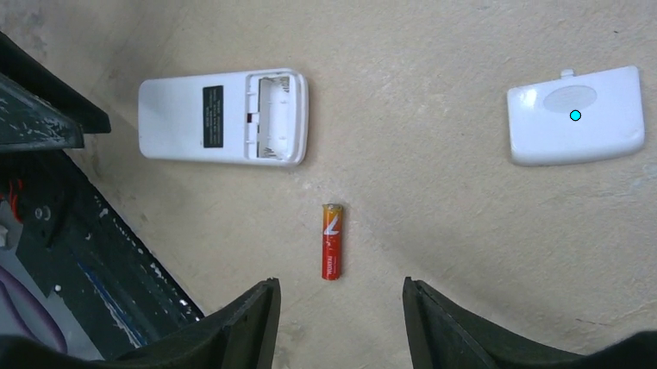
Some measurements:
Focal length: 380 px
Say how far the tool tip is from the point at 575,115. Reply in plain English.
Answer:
The point at 575,115 sits 0.119 m from the gripper's fingertips.
